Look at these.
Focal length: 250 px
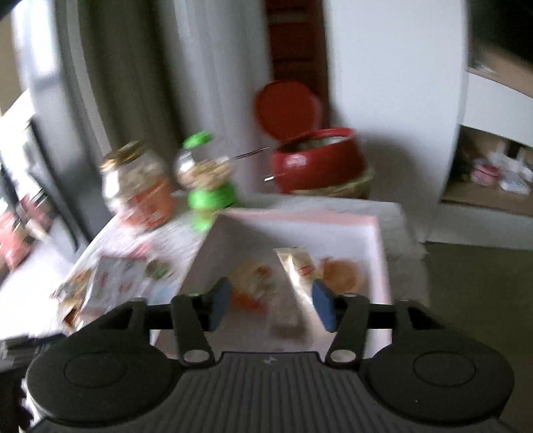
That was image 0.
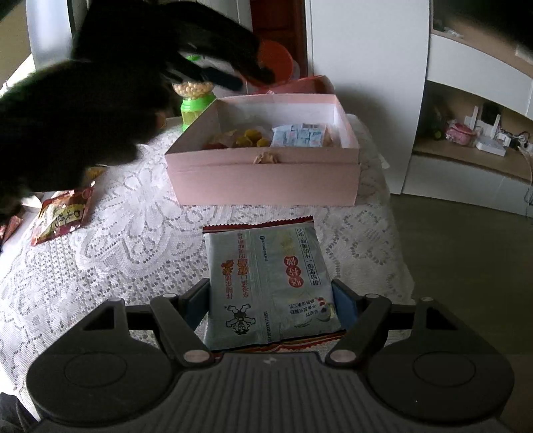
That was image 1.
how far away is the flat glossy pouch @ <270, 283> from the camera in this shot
5 inches from the camera.
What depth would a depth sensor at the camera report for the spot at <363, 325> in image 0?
That's 3 inches.
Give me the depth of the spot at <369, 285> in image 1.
7 inches, roughly.
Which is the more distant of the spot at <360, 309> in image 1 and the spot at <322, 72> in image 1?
The spot at <322, 72> in image 1, it's more distant.
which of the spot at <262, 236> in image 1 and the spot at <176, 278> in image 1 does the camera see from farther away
The farther one is the spot at <176, 278> in image 1.
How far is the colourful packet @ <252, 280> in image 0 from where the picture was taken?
That's 11 inches.
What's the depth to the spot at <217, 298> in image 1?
About 5 inches.
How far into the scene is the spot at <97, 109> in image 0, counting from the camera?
The depth is 18 inches.
